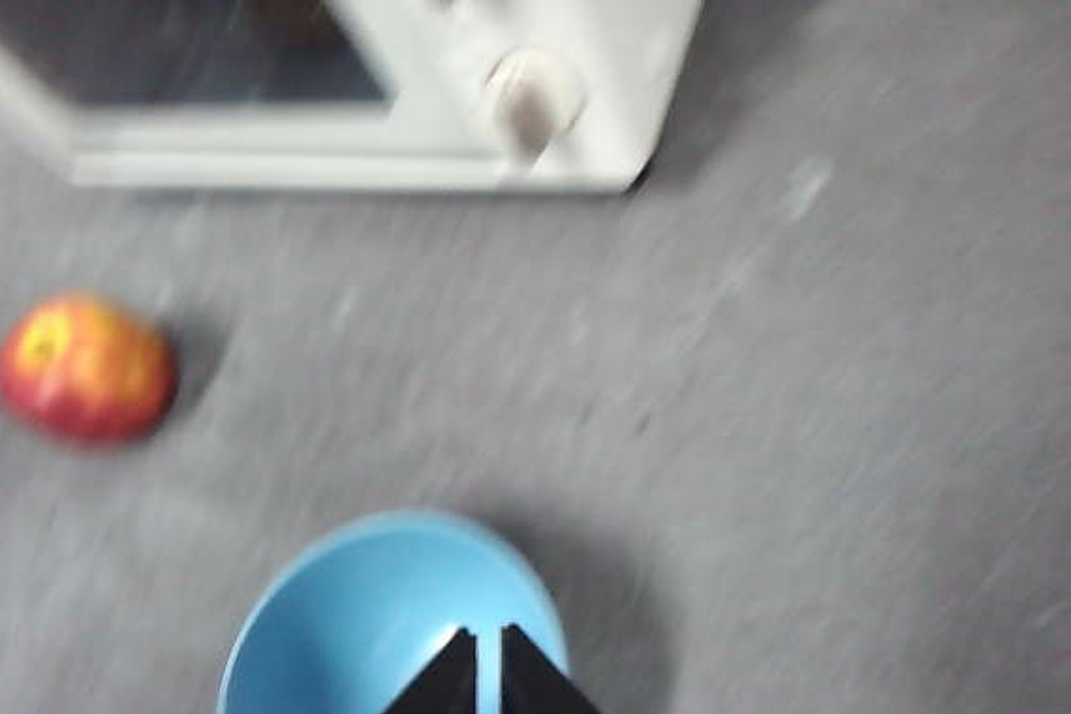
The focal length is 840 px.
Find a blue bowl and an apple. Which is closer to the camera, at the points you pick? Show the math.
Blue bowl: at (363, 609), depth: about 31.9 cm
Apple: at (83, 371), depth: about 38.6 cm
Comparison: 31.9 < 38.6
Answer: blue bowl
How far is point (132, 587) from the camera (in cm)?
39.1
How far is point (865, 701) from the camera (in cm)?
26.7
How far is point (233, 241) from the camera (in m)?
0.47
